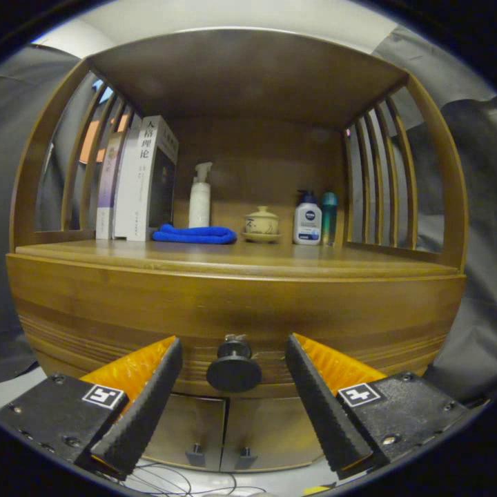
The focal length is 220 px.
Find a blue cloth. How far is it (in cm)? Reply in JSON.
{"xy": [212, 233], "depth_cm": 37.1}
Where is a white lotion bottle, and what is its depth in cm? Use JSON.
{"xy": [199, 195], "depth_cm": 45.9}
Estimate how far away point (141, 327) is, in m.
0.160
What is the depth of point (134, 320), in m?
0.160
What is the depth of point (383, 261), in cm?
22.6
